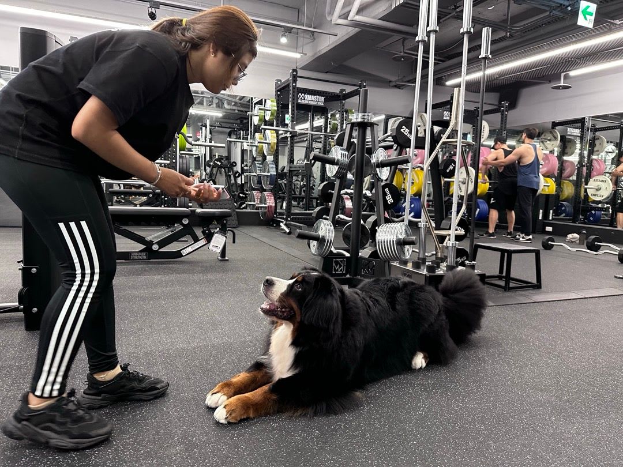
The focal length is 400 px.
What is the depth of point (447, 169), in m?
4.078
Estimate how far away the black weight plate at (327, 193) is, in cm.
372.9
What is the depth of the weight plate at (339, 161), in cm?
298.6
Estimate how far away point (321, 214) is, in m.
3.936
